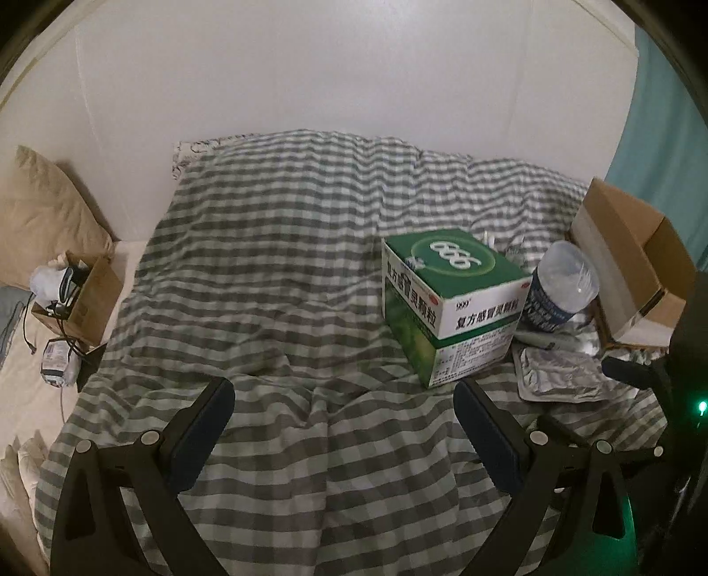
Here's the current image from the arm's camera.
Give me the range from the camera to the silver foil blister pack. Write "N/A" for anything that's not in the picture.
15.9cm
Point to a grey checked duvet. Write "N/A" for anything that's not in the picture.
(283, 275)
